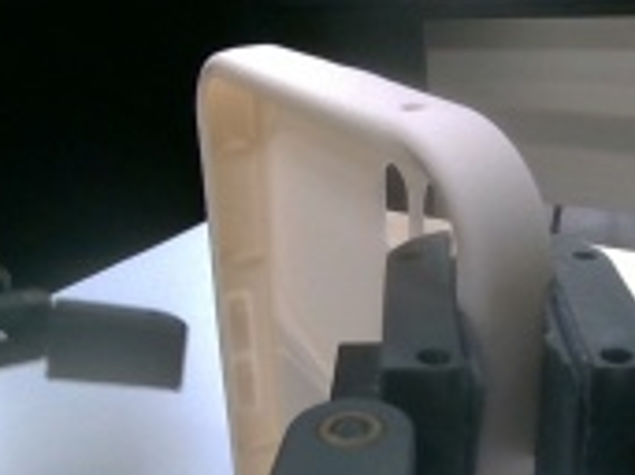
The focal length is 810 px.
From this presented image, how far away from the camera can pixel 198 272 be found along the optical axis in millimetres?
588

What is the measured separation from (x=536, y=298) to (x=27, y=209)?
4.841 feet

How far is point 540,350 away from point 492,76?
5.535 ft

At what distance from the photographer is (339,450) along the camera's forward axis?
0.221 ft

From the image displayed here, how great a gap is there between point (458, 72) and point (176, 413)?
1.464 m

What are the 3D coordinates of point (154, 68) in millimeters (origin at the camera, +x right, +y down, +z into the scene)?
(-306, -324, 1604)

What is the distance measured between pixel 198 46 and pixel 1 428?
4.317ft

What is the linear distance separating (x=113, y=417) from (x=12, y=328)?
20.1 cm

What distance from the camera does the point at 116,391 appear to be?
0.452 metres

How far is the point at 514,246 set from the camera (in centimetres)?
9.0

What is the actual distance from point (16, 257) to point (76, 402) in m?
1.090

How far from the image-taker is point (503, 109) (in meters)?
1.715

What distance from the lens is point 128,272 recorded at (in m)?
0.614

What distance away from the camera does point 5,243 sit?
1.450 meters

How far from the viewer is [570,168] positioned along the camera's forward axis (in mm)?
1662

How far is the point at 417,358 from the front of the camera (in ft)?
0.261

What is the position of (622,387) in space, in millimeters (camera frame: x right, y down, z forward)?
(29, 14, 73)

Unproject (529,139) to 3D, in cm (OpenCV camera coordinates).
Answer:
(45.8, -21.2, 169.9)
